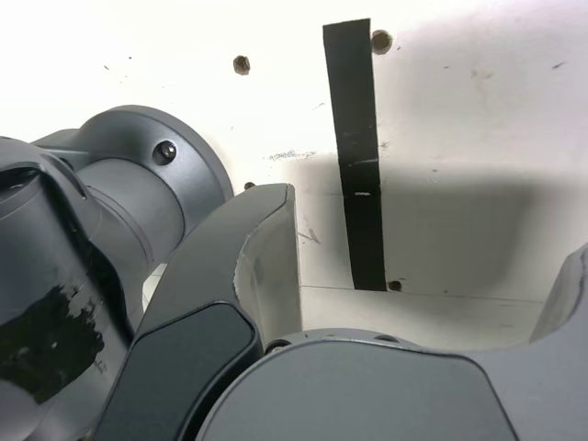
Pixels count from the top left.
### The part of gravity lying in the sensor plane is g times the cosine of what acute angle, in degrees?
53°.

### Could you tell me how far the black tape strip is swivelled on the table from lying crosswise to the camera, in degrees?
80°.

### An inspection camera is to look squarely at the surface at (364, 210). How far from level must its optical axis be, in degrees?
90°.

